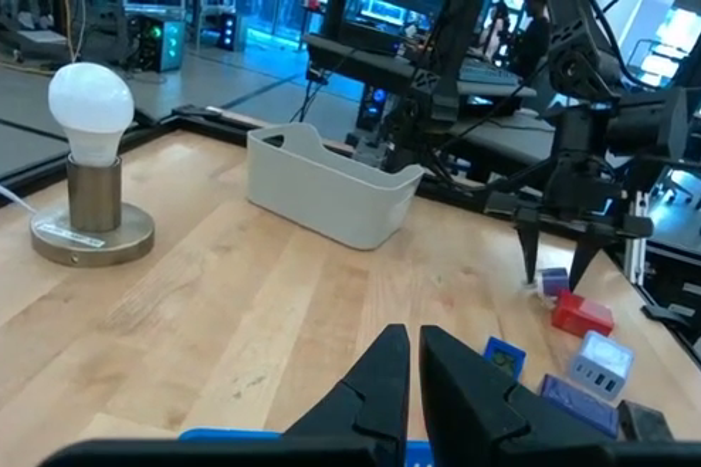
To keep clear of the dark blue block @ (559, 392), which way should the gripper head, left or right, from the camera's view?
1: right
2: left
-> 2
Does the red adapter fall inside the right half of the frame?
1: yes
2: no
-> 1
